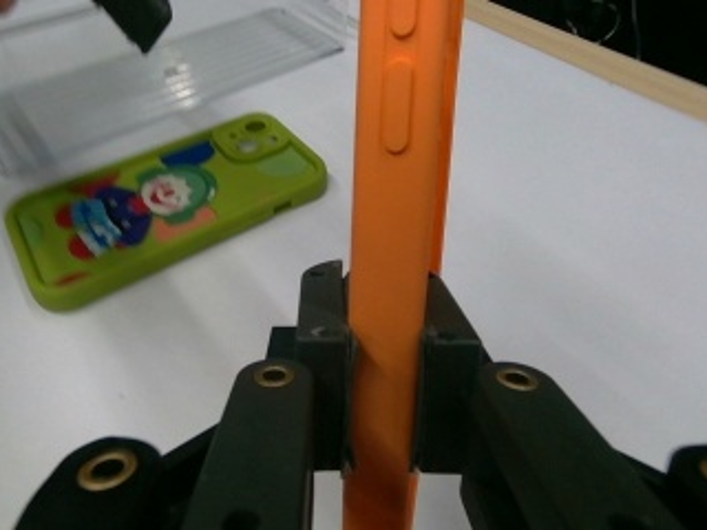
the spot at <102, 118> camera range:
12 inches.
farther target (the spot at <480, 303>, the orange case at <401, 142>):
The spot at <480, 303>.
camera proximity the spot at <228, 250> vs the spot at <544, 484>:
The spot at <544, 484>.
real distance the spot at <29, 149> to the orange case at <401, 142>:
12 inches.
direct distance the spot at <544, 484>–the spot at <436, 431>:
1 inch.
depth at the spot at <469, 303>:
8 inches.
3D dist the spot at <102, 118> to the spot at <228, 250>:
6 inches.
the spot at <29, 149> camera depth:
11 inches.
